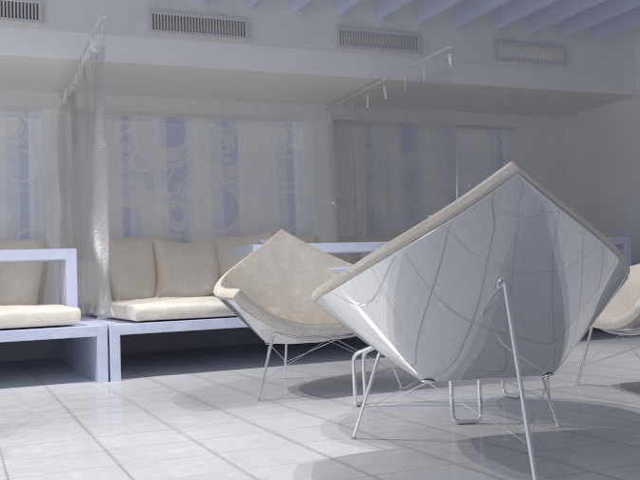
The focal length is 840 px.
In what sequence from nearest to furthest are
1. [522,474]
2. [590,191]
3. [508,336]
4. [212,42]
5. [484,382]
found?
[522,474] < [508,336] < [484,382] < [212,42] < [590,191]

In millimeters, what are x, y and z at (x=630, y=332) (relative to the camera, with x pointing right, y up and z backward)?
(1189, -355, -3242)

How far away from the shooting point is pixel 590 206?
799 cm

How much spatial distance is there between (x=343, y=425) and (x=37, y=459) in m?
0.98

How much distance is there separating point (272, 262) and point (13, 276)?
2.78 meters

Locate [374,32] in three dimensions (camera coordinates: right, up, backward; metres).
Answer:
(0.42, 1.57, -6.38)

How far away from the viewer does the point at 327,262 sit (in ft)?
13.9

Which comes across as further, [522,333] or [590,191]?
[590,191]

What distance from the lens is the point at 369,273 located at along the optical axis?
7.11 feet

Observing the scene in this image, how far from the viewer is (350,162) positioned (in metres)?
6.90

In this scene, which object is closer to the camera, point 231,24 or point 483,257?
point 483,257

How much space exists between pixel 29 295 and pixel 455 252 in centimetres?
471

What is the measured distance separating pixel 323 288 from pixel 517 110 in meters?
6.02

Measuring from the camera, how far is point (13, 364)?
5.84 metres

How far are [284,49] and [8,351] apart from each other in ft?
9.81

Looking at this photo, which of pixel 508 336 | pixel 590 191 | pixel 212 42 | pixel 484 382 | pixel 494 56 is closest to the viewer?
pixel 508 336

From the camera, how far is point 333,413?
10.2ft

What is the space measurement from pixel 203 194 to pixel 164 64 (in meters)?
1.53

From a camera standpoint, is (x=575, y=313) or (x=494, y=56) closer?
(x=575, y=313)

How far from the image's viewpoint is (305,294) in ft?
13.5

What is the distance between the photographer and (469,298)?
84.5 inches

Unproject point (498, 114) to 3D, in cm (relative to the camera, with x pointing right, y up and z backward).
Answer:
(170, 119, -802)

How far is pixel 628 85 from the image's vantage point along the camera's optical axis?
24.1 ft
